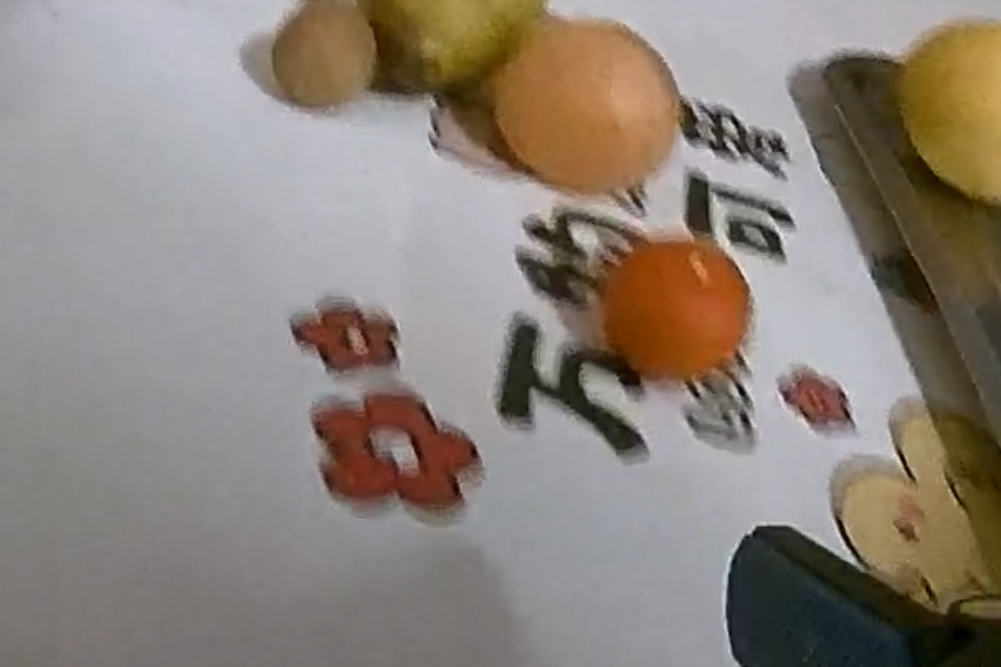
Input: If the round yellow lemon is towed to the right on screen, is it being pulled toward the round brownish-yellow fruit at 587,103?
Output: no
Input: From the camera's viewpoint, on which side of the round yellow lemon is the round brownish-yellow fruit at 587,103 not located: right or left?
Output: right
